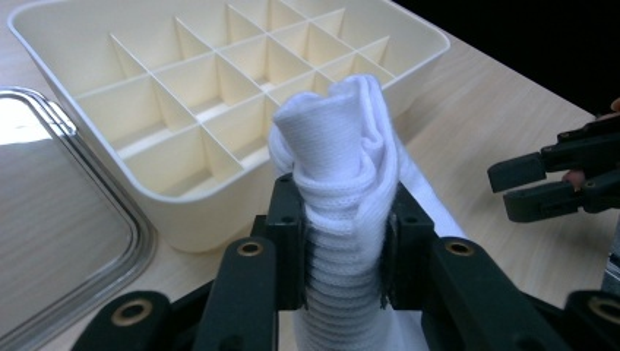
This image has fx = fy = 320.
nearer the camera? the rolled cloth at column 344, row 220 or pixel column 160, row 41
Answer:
the rolled cloth at column 344, row 220
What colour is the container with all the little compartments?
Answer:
The container with compartments is a pale cream colour.
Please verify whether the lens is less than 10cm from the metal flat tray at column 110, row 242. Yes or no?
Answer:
no
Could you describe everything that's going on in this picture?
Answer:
A black gripper in the foreground holds a bundled piece of white knitted fabric above a light wood-look surface. Behind it is a cream container split into empty square compartments, with a shiny rimmed metal tray to its left. A second black gripper reaches in from the right, with part of a hand visible near it.
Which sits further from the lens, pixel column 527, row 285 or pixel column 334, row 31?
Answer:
pixel column 334, row 31
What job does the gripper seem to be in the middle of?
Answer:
Handling a rolled fabric item, perhaps for storage
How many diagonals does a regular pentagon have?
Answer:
A regular pentagon has five diagonals.
